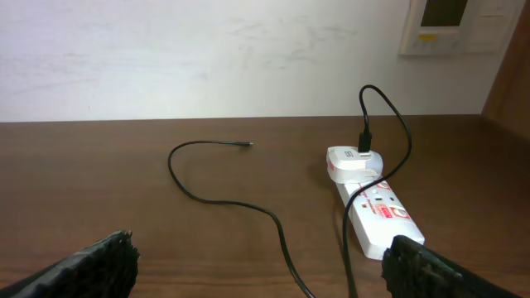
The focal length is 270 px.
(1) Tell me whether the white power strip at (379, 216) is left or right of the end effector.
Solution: right
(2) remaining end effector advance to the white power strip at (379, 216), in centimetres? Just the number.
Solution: 17.7
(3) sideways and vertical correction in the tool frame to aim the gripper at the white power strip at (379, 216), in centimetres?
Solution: 13.4 right / 12.8 down
